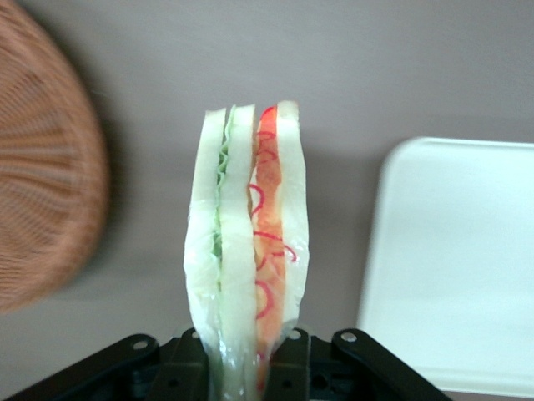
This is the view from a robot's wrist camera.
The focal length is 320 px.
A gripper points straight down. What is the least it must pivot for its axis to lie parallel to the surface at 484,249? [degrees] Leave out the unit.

90

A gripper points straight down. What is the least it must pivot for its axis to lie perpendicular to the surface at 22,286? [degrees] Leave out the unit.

57

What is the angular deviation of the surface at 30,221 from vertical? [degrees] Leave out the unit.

87

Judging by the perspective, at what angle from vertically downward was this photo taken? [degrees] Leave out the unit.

16

